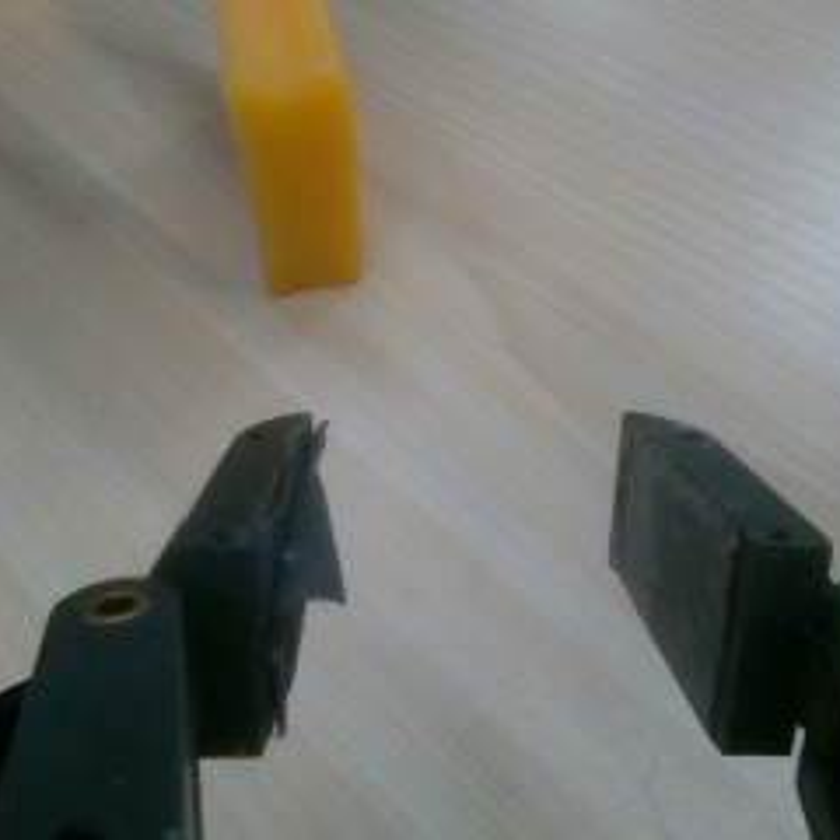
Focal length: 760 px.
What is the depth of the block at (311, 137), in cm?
19.6
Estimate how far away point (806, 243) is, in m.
0.238
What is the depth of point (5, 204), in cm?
25.7
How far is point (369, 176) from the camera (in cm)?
26.0
